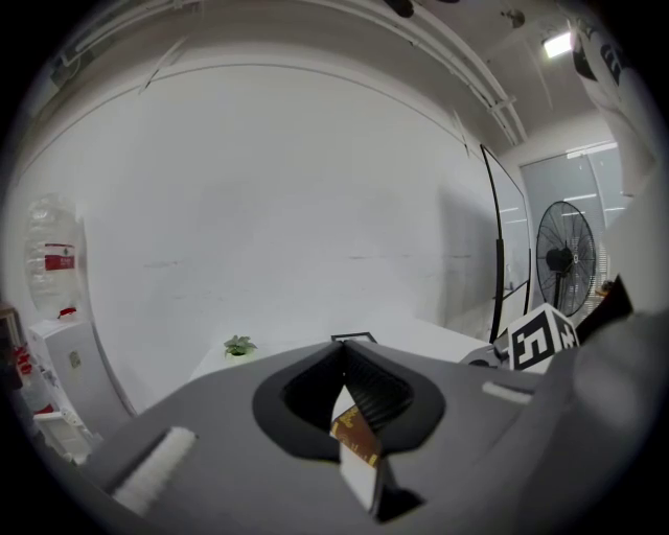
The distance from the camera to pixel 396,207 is 69 cm.
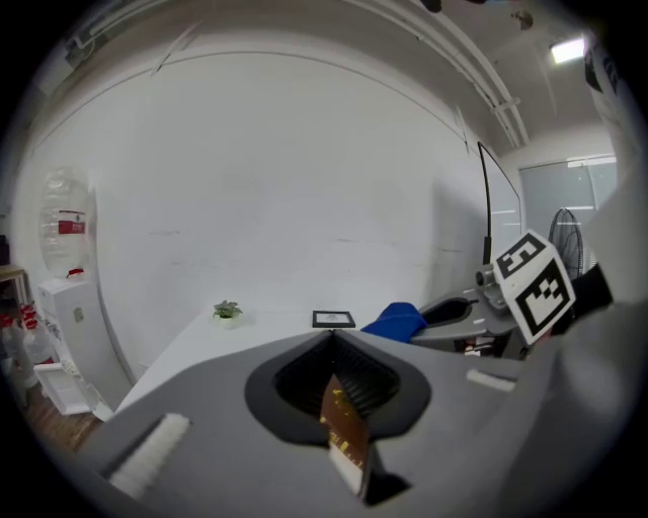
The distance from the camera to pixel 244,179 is 50 cm.
